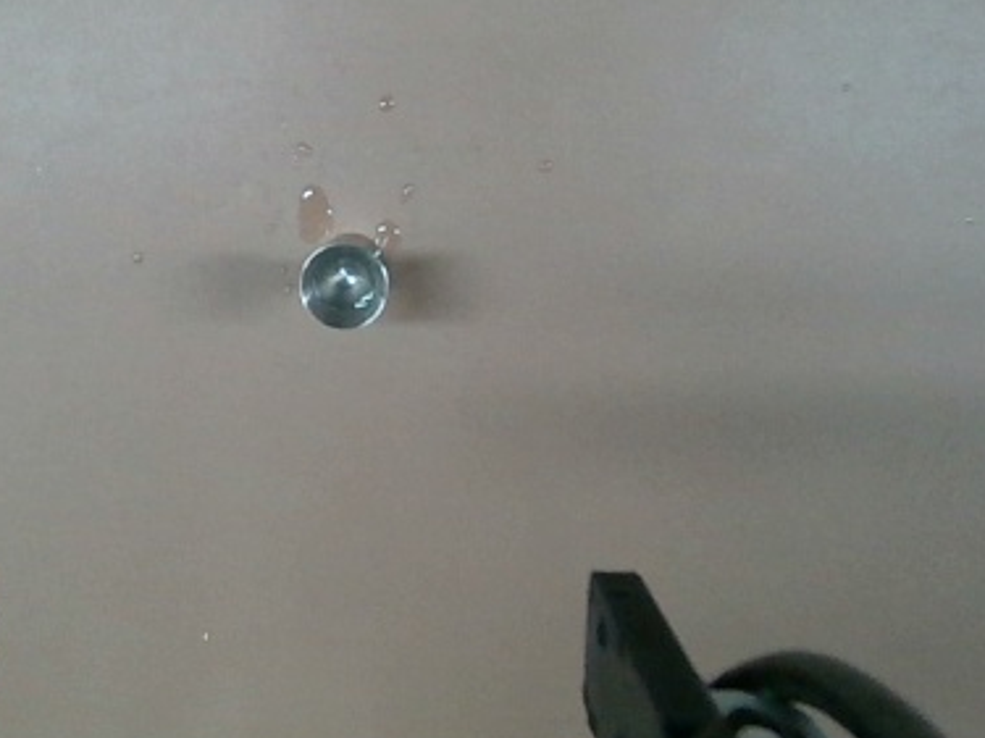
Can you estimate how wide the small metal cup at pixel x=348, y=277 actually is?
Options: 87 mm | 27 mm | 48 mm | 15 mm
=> 48 mm
